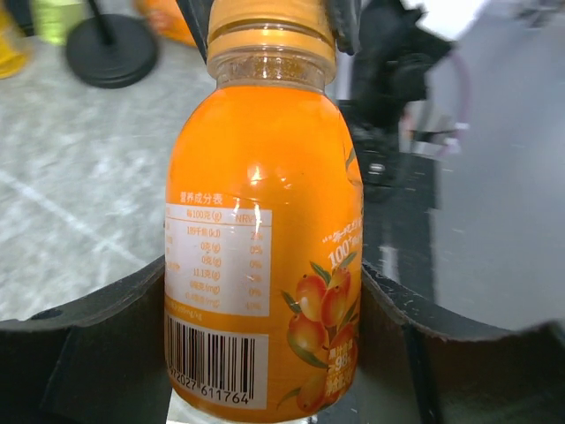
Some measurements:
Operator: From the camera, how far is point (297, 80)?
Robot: It's 95 mm away.
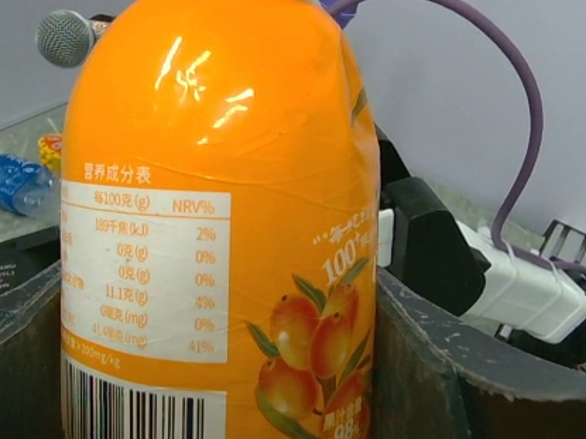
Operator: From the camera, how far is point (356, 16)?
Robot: It's 862 mm away.
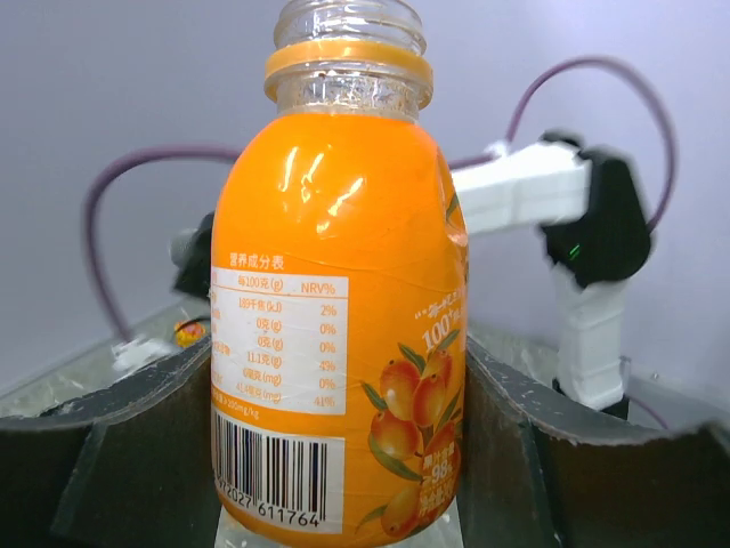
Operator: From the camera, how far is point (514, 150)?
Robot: It's 779 mm away.
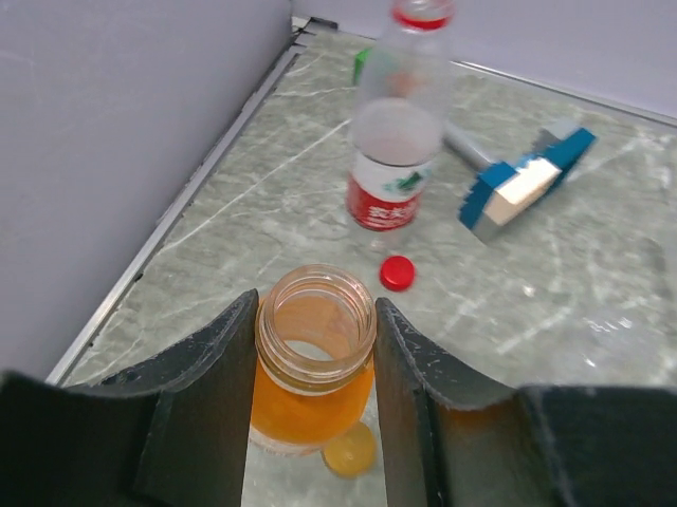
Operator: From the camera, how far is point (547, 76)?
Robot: It's 510 mm away.
